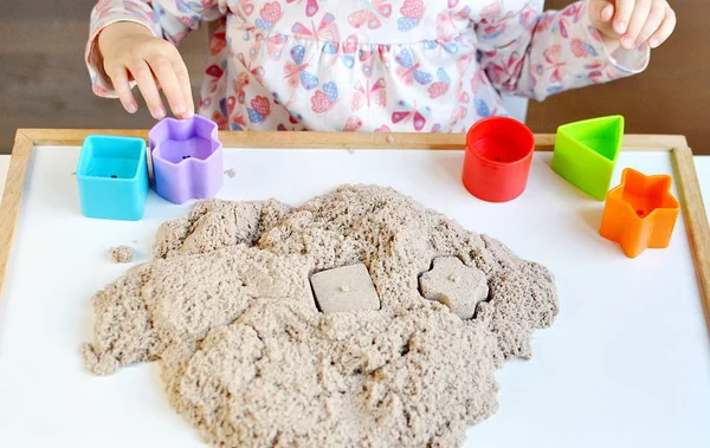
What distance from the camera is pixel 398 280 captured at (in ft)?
2.40

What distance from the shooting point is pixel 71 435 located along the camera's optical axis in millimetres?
645

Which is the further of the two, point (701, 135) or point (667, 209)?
point (701, 135)

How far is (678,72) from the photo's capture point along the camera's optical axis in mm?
1484

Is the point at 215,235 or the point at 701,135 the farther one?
the point at 701,135

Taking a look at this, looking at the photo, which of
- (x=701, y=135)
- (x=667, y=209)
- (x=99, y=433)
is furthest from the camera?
(x=701, y=135)

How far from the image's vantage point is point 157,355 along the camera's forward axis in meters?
0.69

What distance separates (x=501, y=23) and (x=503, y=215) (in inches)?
9.8

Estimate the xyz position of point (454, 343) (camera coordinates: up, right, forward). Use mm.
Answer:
(-90, 75, 688)

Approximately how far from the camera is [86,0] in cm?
169

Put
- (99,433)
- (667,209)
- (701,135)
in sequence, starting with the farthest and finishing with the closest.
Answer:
1. (701,135)
2. (667,209)
3. (99,433)

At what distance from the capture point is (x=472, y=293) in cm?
73

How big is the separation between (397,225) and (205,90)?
0.43 meters

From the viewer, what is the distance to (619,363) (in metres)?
0.72

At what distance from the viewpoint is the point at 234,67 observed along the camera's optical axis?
3.29 feet

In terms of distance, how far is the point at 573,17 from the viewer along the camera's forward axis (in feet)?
3.08

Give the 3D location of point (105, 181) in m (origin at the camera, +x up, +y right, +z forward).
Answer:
(0.04, -0.21, 0.76)

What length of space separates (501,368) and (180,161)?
0.33 m

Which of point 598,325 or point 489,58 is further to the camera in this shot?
point 489,58

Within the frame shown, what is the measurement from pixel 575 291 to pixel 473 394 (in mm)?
153

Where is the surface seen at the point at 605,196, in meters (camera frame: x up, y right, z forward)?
(0.02, 0.23, 0.84)

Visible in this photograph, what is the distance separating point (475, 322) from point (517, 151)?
0.69ft

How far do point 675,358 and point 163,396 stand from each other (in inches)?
15.6
